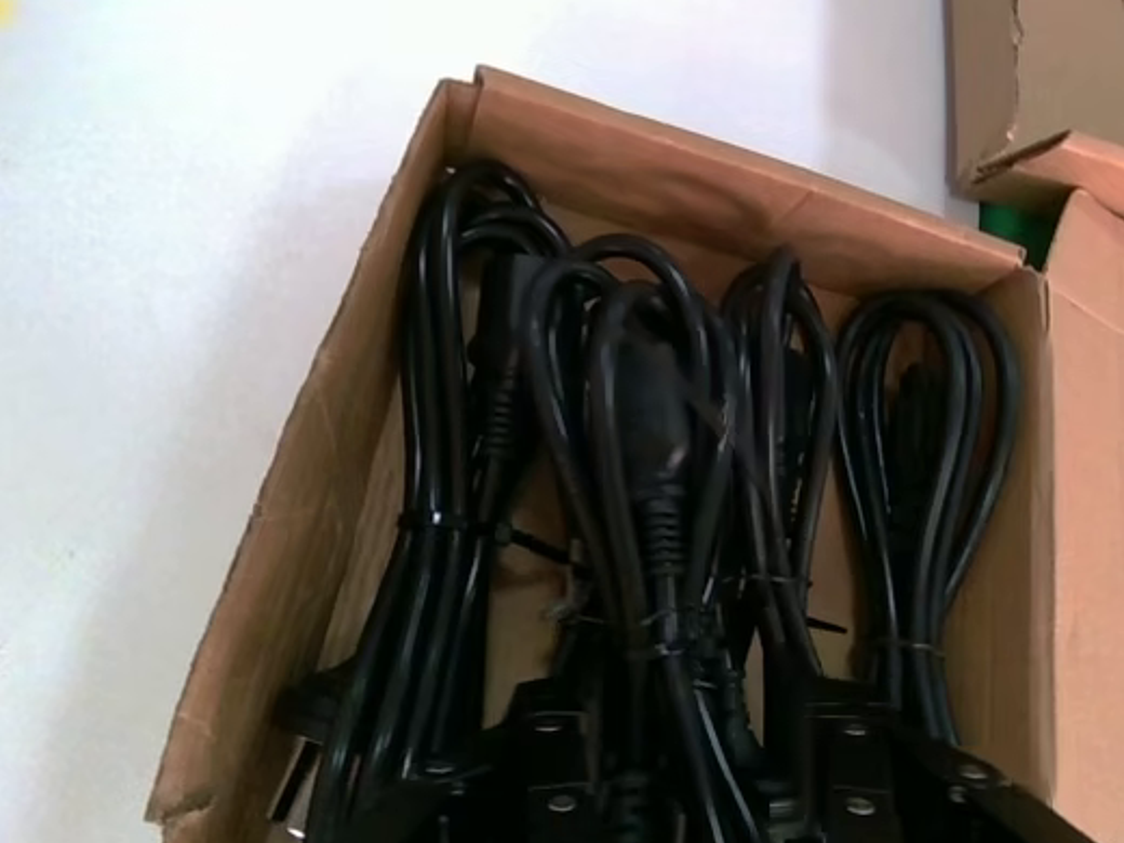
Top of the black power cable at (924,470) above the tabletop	52mm.
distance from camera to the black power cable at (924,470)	255mm.
